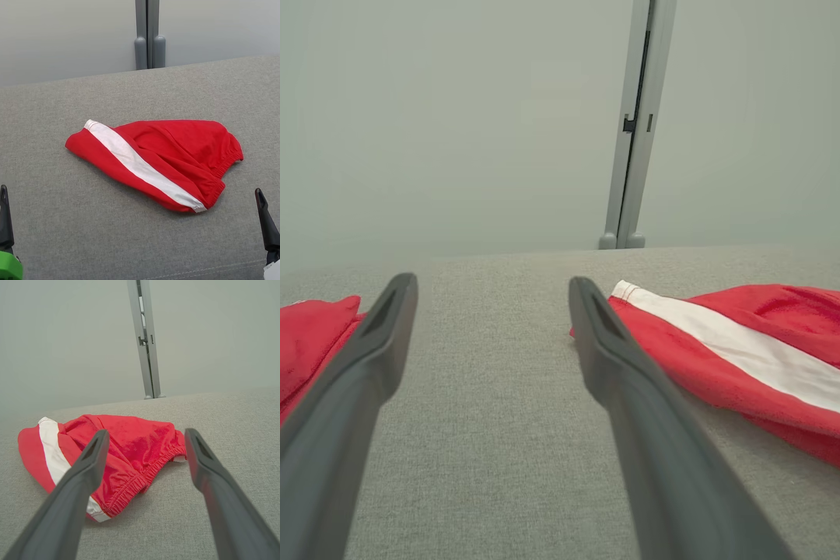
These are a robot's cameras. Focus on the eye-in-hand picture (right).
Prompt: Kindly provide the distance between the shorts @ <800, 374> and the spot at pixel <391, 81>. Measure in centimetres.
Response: Roughly 74.6 centimetres

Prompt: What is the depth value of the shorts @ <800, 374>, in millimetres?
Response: Roughly 300 millimetres

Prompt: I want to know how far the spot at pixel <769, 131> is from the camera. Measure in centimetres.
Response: Roughly 87.3 centimetres

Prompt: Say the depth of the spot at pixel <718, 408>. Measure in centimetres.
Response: Roughly 31.3 centimetres

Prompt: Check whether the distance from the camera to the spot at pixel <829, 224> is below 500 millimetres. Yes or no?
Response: No

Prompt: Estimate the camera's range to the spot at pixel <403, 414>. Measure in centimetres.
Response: Roughly 27.5 centimetres

